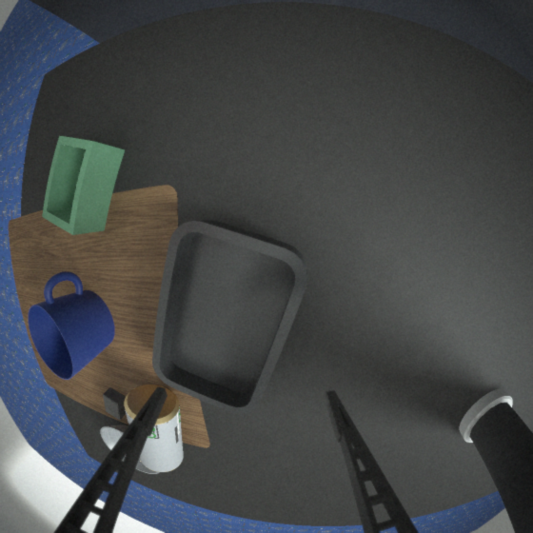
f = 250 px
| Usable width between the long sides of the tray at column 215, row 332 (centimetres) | 10 centimetres |
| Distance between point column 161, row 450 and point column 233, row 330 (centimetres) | 18 centimetres |
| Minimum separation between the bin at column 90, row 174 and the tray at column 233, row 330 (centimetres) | 11 centimetres |
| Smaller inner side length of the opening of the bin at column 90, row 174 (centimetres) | 5 centimetres |
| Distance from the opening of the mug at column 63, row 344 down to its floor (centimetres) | 7 centimetres |
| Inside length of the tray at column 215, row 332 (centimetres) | 15 centimetres |
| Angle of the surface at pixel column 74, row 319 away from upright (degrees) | 4° |
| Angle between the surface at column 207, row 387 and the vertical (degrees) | 0° |
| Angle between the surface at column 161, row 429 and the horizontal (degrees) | 46° |
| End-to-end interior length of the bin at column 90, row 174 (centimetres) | 7 centimetres |
